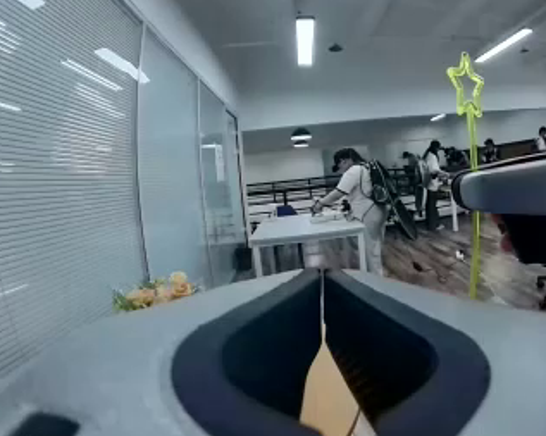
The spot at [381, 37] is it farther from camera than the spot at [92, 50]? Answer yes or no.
yes

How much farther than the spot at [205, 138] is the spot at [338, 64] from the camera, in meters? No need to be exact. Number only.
1.2

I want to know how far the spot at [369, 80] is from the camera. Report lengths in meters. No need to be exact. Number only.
4.0

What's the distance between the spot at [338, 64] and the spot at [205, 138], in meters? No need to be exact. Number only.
2.9

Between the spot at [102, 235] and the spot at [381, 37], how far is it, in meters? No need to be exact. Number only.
4.8

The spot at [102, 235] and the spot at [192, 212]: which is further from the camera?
spot at [192, 212]

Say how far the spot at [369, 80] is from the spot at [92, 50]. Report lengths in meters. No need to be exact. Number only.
4.4

